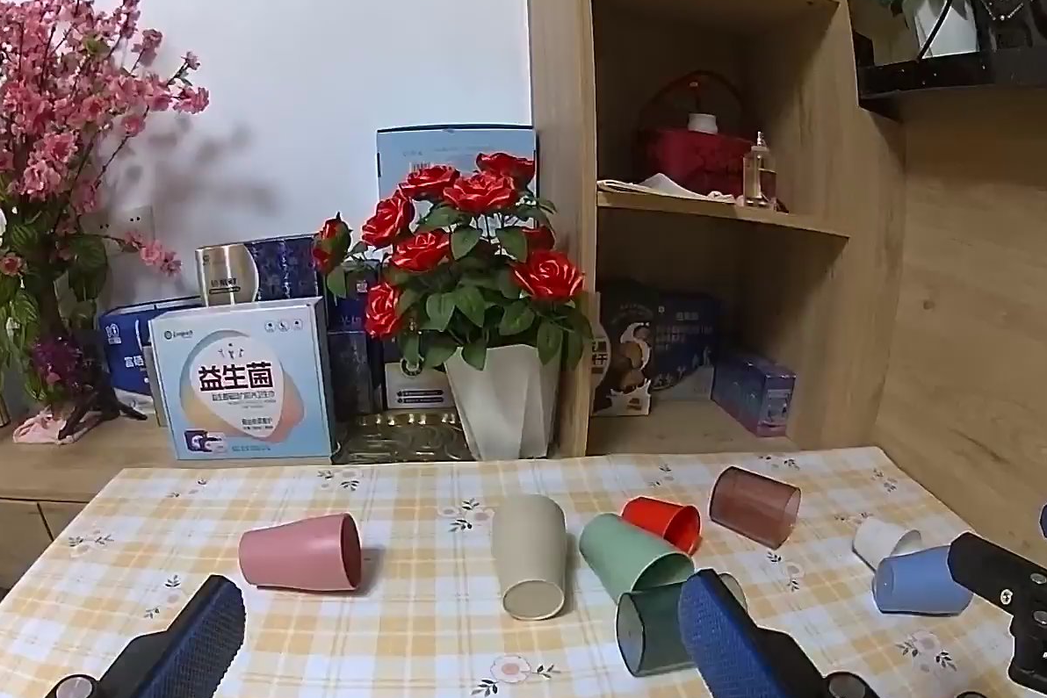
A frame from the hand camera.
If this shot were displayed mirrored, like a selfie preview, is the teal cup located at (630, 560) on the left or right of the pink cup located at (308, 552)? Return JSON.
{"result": "left"}
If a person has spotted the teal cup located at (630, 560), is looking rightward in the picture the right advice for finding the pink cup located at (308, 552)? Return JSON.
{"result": "no"}
